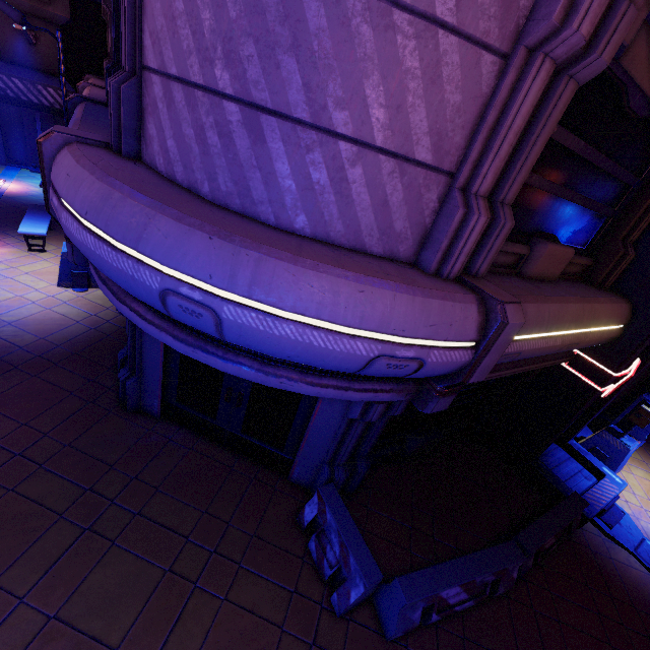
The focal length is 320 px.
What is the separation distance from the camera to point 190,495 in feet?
18.0

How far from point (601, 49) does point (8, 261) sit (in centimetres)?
1323

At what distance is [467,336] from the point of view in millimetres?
3473

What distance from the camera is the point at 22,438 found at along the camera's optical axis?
17.9ft

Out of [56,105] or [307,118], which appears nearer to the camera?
[307,118]

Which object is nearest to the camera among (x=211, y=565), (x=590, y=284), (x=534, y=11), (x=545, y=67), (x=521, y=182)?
(x=534, y=11)

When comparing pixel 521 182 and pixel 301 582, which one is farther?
pixel 301 582

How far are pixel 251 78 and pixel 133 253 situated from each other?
6.40 feet

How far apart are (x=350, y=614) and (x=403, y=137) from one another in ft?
20.5

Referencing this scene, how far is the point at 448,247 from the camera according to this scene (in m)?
3.61

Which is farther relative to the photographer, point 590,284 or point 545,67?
point 590,284

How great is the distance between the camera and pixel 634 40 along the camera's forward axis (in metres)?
3.62

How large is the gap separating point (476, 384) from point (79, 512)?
7.89 metres

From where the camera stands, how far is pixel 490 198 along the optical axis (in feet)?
12.2

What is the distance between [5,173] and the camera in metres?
14.5

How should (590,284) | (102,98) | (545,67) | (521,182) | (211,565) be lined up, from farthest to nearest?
(102,98)
(590,284)
(211,565)
(521,182)
(545,67)

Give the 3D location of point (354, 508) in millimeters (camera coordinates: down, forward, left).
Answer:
(3464, 6141, -566)

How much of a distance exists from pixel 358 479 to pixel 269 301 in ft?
15.1

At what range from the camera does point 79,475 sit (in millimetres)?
5234

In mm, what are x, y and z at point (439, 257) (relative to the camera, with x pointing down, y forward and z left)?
(-755, 3635, -1278)

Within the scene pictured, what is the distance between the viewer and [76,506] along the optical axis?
488cm

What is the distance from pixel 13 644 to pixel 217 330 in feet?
14.1

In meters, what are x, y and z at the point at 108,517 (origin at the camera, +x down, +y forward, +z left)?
(2.89, 4.88, 3.26)
